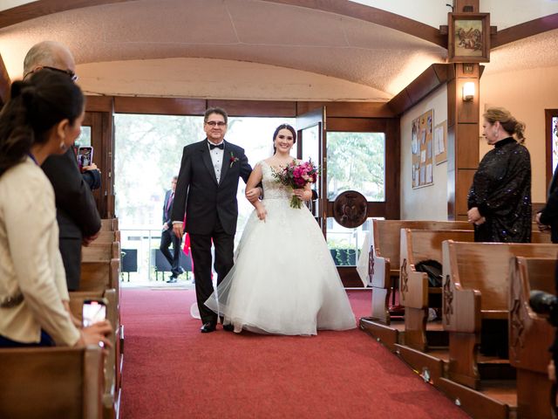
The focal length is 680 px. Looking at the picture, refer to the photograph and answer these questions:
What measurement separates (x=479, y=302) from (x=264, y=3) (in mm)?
5228

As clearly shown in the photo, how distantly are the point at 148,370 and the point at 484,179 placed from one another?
244 cm

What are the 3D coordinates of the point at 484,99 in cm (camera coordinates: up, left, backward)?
(149, -278, -922)

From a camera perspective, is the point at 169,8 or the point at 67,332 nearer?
the point at 67,332

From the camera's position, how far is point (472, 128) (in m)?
7.62

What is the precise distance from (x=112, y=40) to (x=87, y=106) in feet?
4.14

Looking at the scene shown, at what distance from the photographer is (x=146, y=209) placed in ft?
53.7

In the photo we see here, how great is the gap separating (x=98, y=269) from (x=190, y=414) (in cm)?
81

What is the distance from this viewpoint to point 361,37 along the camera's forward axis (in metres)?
8.37

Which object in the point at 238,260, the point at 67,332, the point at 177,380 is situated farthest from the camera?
the point at 238,260

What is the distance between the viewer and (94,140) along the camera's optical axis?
31.7ft

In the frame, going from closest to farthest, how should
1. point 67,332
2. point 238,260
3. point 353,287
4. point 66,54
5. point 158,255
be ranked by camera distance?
point 67,332
point 66,54
point 238,260
point 353,287
point 158,255

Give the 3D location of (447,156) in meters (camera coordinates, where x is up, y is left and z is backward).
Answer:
(0.61, -1.96, -7.91)

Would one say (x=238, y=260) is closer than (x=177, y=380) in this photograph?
No

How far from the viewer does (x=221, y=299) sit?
18.1 ft

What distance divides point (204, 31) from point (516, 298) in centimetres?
672

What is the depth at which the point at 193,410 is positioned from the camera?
10.8 feet

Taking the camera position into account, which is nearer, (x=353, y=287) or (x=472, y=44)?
(x=472, y=44)

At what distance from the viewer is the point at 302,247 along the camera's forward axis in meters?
5.59

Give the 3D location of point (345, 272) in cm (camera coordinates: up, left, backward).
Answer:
(-94, -99, -1011)

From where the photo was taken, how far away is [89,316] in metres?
2.24

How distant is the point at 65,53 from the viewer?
278 cm

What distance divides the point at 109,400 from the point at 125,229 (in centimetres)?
1097
